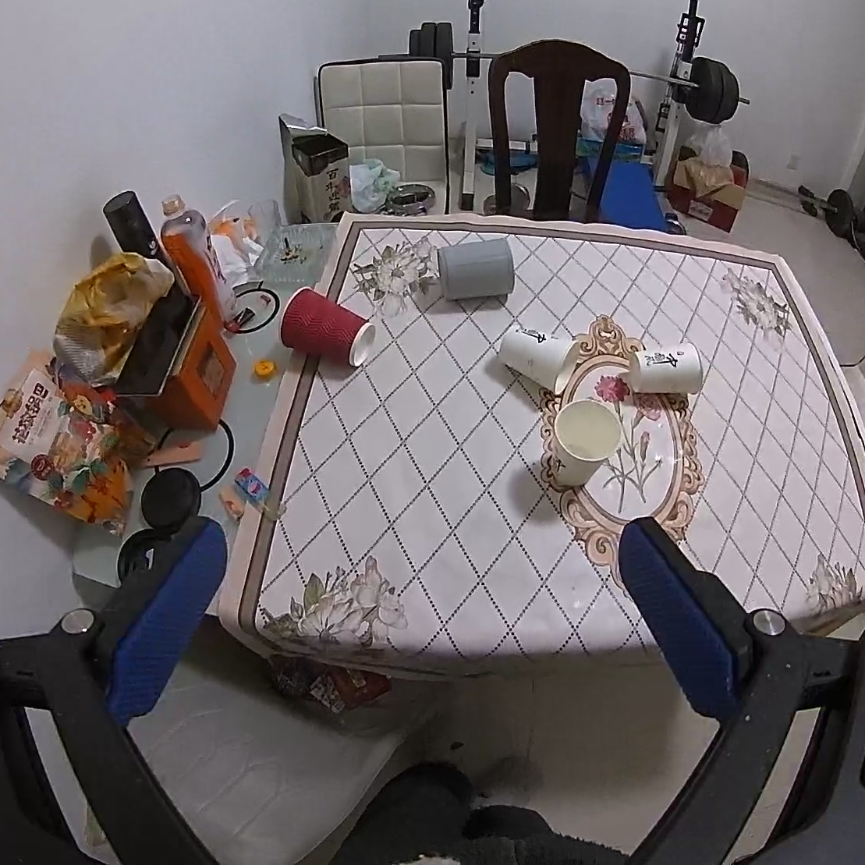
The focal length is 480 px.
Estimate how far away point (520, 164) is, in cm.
230.4
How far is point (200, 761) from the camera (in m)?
0.445
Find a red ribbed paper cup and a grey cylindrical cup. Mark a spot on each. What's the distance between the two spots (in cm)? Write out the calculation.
Red ribbed paper cup: at (318, 324), depth ~ 61.8 cm
Grey cylindrical cup: at (474, 267), depth ~ 66.9 cm
Difference across the image ~ 22.8 cm
Depth difference = 66.9 - 61.8 = 5.1 cm
Straight-line distance = sqrt(difference across the image**2 + depth difference**2) = sqrt(22.8**2 + 5.1**2) = 23.4 cm
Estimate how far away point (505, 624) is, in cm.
44.8
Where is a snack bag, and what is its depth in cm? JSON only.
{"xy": [62, 444], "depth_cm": 44.8}
